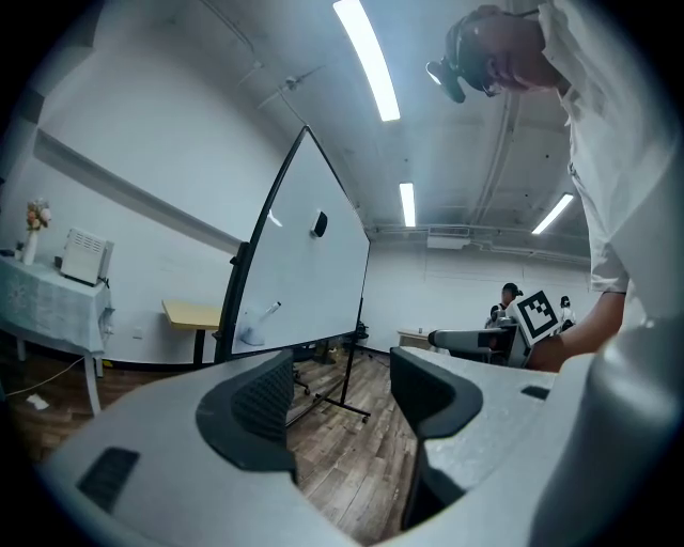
Which of point 254,181 or the whiteboard @ 305,258 is the shorter distance from the camera? Answer in JSON.
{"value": "whiteboard @ 305,258"}
From this vantage point, how far off is point 217,298? Report lengths in feet. Answer in JSON.
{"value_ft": 4.8}
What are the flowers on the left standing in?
a white vase
How far does the camera sit from the spot @ 276,307? Report lengths in feet. Answer in JSON.
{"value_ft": 1.5}
From the camera, how far is the spot @ 319,225? Report lengths in feet. Answer in JSON.
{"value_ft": 2.3}
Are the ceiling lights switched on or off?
The ceiling lights are switched on.
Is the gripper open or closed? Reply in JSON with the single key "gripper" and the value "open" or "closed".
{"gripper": "open"}
